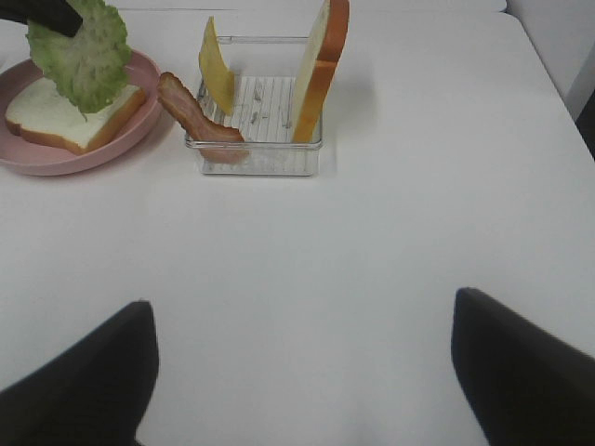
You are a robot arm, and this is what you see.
For the surface at x=571, y=130 and the surface at x=372, y=234, how much farther from the camera is the first?
=> 8 centimetres
Could you estimate how much farther the surface at x=194, y=110 is from the camera than the surface at x=485, y=340?
=> 35 centimetres
How much more distant than the surface at x=18, y=216 is the surface at x=250, y=114?
=> 9 centimetres
What is the distance between the camera and the surface at x=509, y=64?
=> 59 centimetres
need distance the surface at x=509, y=64 to the surface at x=250, y=114
=> 33 centimetres
what is distance between the surface at x=571, y=130 and the surface at x=485, y=340
=> 50 centimetres
